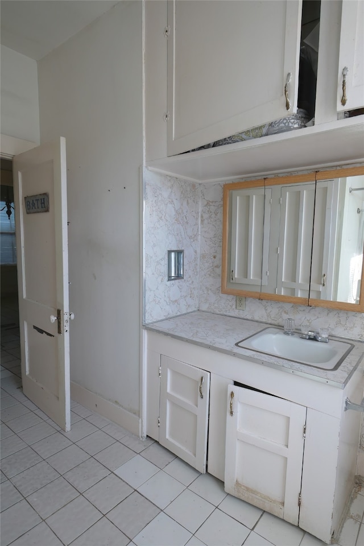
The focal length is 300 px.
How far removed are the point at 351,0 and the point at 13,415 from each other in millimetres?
2961

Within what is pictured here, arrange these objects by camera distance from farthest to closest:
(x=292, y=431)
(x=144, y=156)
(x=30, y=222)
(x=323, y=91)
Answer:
(x=30, y=222), (x=144, y=156), (x=292, y=431), (x=323, y=91)

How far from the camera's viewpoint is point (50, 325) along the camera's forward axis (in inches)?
83.4

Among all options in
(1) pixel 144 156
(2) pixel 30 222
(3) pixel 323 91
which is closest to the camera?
(3) pixel 323 91

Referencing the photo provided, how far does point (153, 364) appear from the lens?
6.28ft

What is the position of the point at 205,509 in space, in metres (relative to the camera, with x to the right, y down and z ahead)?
(0.11, 1.15, 1.48)

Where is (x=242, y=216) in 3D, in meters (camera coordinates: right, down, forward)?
(0.40, -0.37, 1.98)

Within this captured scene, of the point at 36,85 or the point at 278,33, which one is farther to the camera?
the point at 36,85

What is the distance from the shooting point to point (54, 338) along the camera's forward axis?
2.10m

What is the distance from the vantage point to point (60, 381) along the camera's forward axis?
2.07 metres

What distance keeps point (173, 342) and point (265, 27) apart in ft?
5.02

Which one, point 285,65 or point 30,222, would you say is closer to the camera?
point 285,65

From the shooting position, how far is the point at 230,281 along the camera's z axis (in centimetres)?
208

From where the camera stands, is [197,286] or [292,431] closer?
[292,431]

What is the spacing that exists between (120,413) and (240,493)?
96 centimetres

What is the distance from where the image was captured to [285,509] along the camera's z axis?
4.48ft

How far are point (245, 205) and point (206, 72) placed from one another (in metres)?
0.79

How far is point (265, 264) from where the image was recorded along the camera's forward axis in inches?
74.7

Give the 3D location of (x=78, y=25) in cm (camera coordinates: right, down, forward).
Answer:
(-69, -166, 203)

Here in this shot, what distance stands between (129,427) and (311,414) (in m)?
1.29

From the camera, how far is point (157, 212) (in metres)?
1.96

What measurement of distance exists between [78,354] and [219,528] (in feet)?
5.02

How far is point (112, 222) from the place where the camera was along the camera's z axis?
206cm
